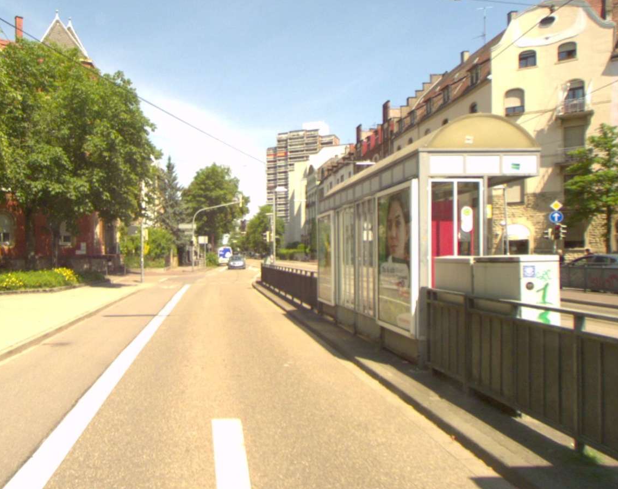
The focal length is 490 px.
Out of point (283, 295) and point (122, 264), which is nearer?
point (283, 295)

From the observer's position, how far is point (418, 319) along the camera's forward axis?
20.0 feet

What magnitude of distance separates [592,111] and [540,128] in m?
3.24

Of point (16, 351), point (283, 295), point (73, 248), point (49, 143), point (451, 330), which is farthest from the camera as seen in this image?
point (73, 248)

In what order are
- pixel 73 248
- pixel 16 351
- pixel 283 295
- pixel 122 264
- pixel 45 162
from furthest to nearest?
pixel 122 264, pixel 73 248, pixel 45 162, pixel 283 295, pixel 16 351

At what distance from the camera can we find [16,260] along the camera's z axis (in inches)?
1290

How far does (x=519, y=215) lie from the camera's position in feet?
140

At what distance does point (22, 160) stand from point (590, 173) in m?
35.4

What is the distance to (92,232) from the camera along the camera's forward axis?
121ft

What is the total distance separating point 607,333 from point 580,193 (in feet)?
99.5

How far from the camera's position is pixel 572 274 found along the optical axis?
1904 centimetres

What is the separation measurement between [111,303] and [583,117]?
38257 millimetres

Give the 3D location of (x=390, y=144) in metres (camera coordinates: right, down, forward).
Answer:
(9.09, -12.27, 65.65)

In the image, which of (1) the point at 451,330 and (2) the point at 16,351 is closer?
(1) the point at 451,330

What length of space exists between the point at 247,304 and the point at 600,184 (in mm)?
29256

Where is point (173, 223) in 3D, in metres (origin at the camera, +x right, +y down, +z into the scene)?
(-15.51, -2.36, 53.38)

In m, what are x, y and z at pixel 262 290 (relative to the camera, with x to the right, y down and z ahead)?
(-2.08, 1.86, 20.12)

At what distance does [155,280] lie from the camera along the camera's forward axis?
28936 millimetres

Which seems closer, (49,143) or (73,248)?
(49,143)

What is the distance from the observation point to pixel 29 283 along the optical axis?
15702 millimetres

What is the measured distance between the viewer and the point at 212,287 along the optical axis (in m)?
23.5

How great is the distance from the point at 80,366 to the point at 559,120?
1666 inches

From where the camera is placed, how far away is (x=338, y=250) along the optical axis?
9.76 meters
